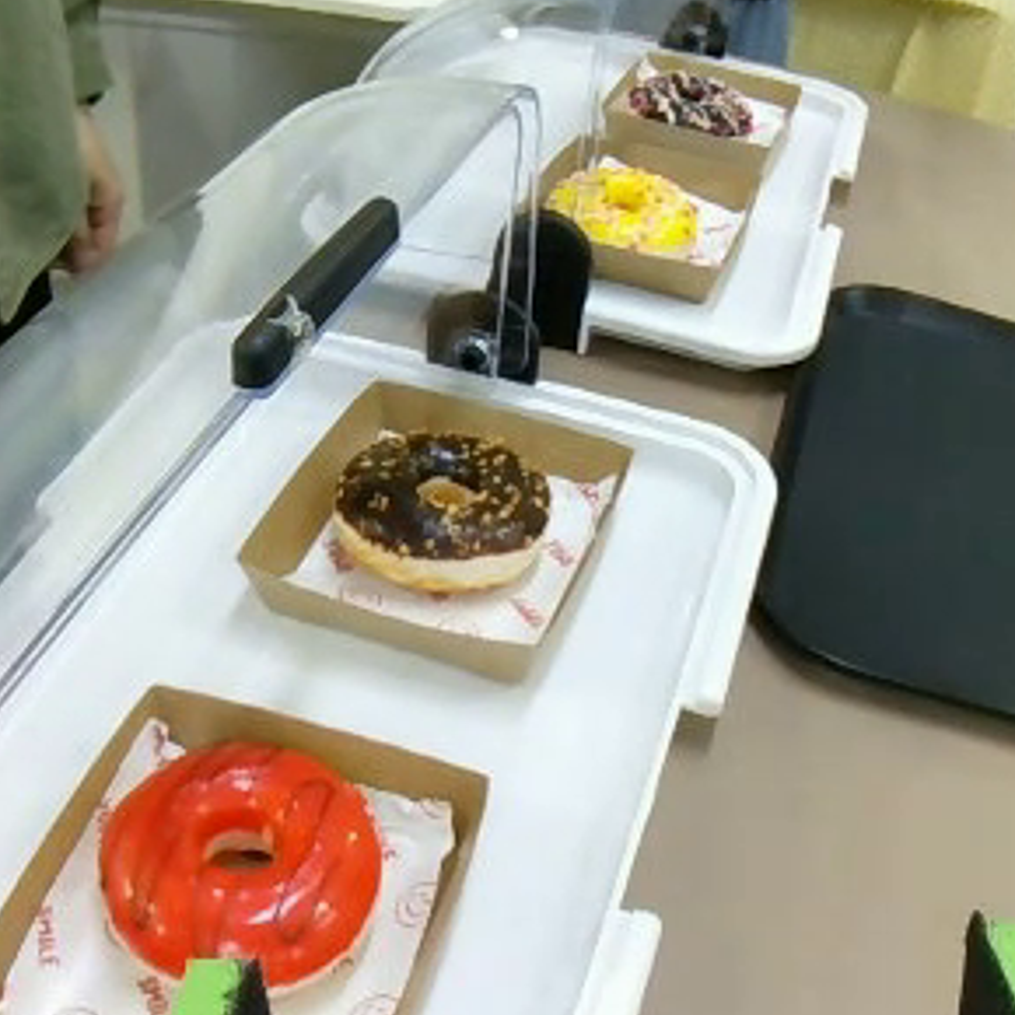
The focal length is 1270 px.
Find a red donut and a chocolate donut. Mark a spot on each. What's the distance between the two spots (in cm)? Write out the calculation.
Red donut: at (246, 848), depth ≈ 43.3 cm
Chocolate donut: at (439, 512), depth ≈ 56.4 cm
Gap across the image ≈ 14.0 cm
Depth gap = 56.4 − 43.3 = 13.1 cm
Total distance = √(gap across the image² + depth gap²) = √(14.0² + 13.1²) = 19.2 cm
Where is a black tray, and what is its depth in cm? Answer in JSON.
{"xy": [1006, 533], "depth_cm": 66.1}
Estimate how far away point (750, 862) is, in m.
0.485
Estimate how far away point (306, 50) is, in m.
1.145
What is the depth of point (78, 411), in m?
0.583
